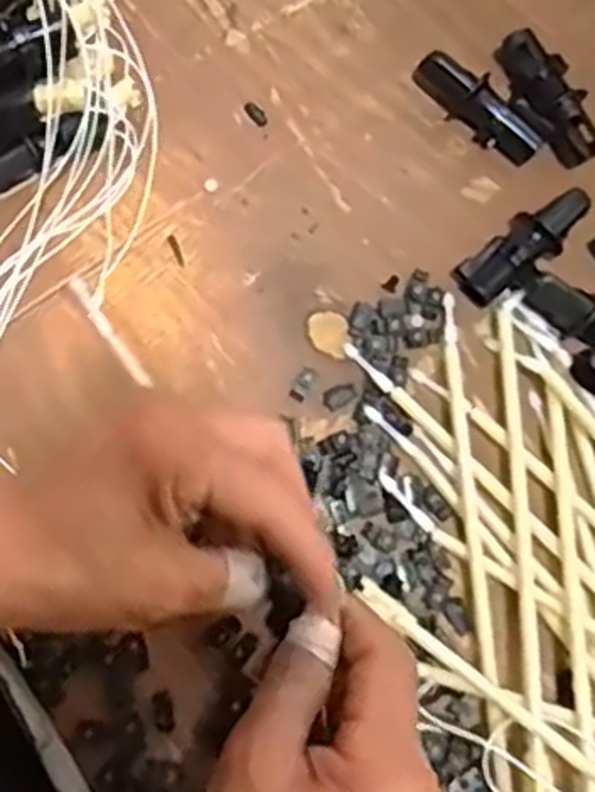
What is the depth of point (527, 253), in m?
0.42
